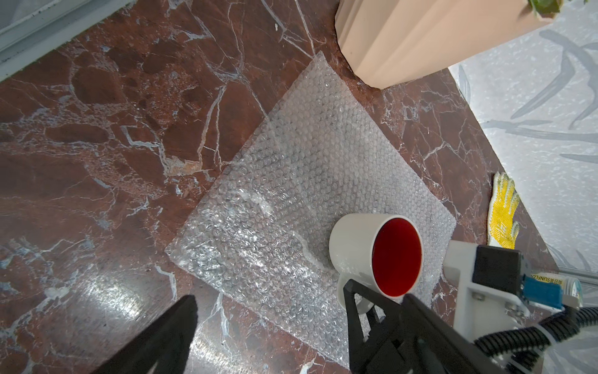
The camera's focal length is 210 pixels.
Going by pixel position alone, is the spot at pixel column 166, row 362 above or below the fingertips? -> below
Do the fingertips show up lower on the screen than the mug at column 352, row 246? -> yes
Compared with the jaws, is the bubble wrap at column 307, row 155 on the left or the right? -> right
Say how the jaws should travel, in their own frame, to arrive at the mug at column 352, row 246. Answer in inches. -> right: 2.5 inches, down: 3.1 inches, forward: 4.8 inches
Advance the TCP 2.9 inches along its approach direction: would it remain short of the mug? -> yes
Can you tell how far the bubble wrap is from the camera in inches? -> 11.1 inches
